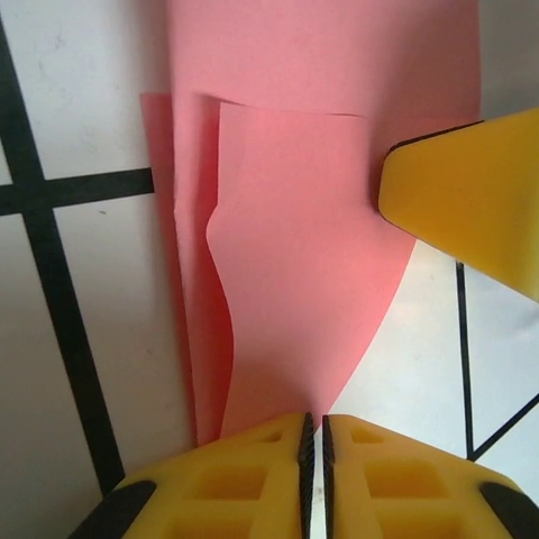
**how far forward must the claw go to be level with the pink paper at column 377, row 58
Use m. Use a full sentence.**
The pink paper at column 377, row 58 lies ahead of the gripper tips, along the gripper axis, by 0.041 m.

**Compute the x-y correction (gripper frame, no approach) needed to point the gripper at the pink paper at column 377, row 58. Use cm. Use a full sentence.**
The sideways and vertical offset from the gripper's axis to the pink paper at column 377, row 58 is 1.4 cm to the right and 7.1 cm up.

